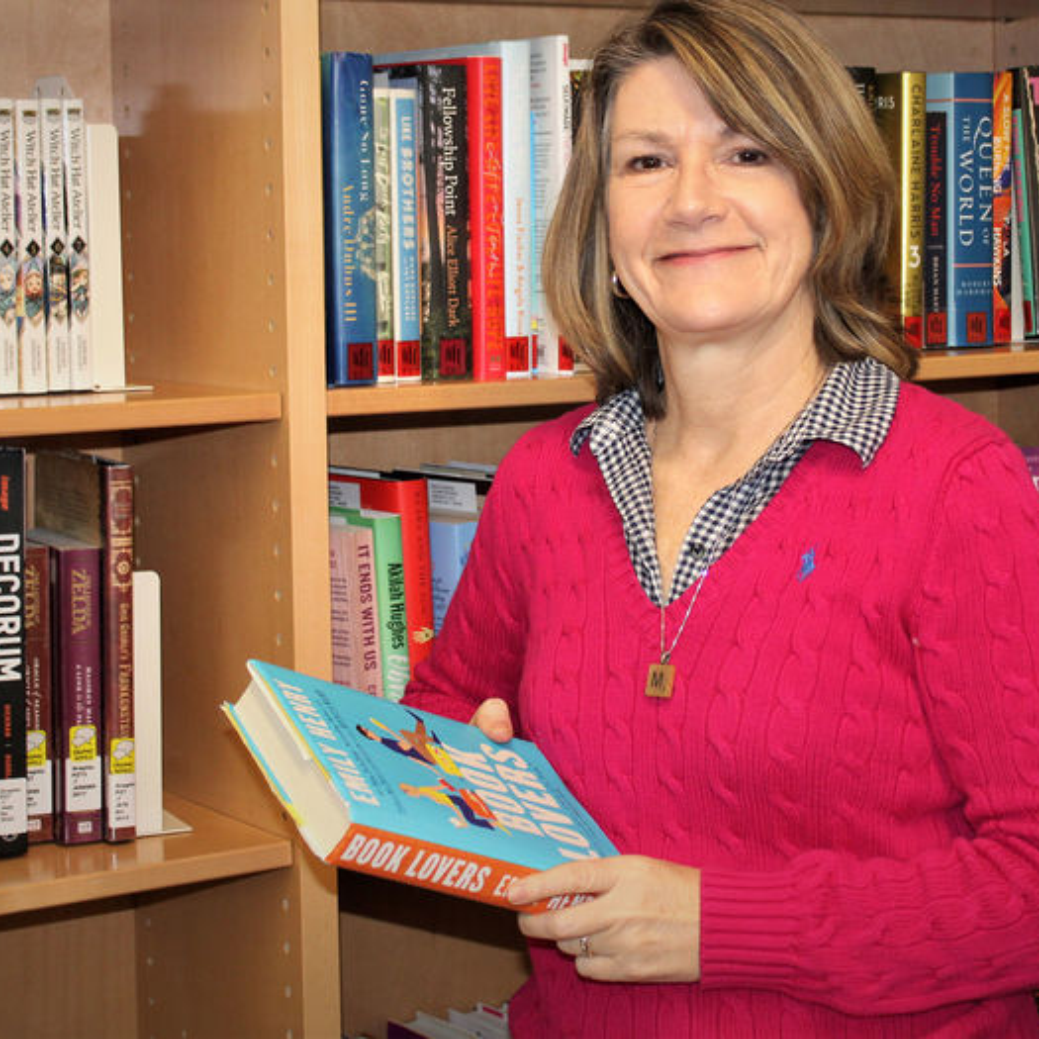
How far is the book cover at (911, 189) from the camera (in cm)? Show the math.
Opposite edges: (908, 70), (908, 340)
True size: about 28.9 cm
Apparent size = 340 - 70 = 270 px
Focal length: about 1610 px
Distance = focal length * true size / apparent size = 1610 * 28.9 / 270 = 172.3 cm
